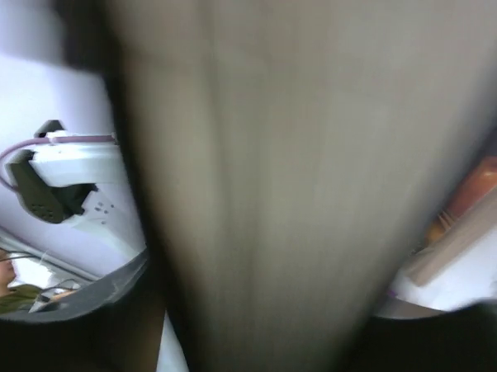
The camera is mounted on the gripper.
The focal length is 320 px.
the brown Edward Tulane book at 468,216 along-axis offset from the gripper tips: 9 cm
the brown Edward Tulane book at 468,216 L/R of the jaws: right
